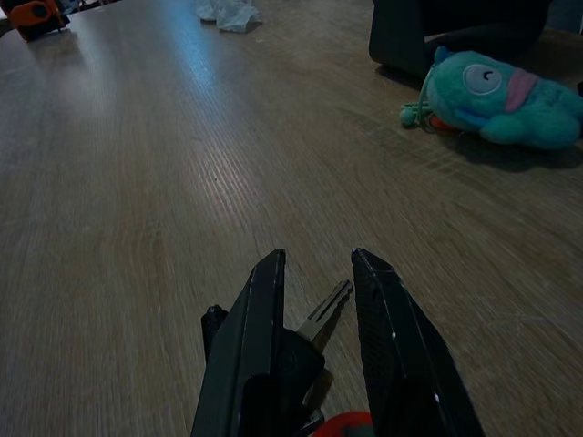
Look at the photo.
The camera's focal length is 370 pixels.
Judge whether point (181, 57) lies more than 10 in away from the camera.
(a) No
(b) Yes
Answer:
(b)
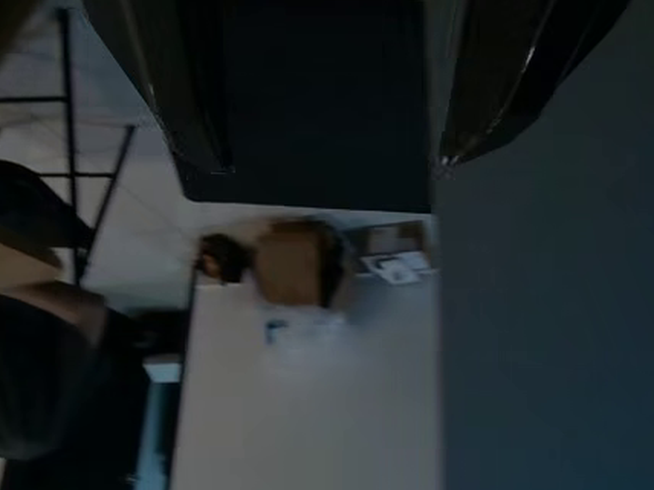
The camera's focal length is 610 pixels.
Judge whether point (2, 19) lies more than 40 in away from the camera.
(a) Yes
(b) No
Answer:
(b)
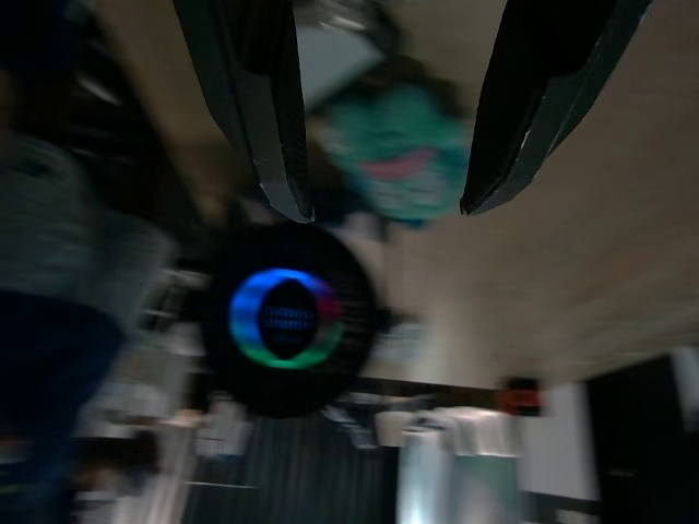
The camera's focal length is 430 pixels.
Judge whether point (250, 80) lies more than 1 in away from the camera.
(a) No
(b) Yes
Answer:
(b)
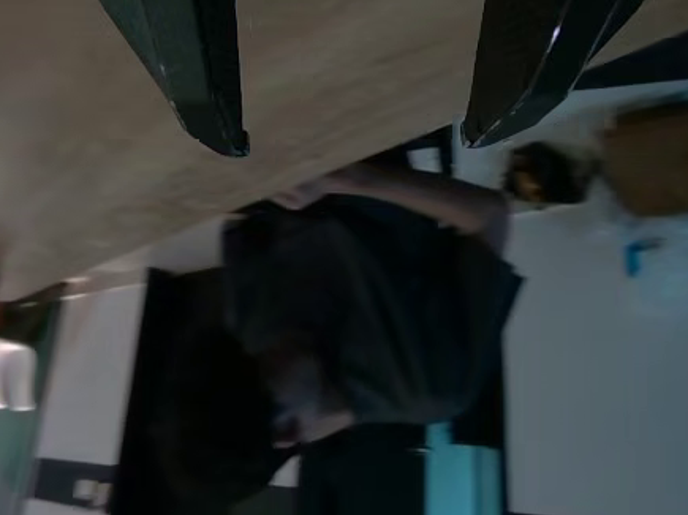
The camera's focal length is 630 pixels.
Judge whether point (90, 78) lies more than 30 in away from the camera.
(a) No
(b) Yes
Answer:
(a)
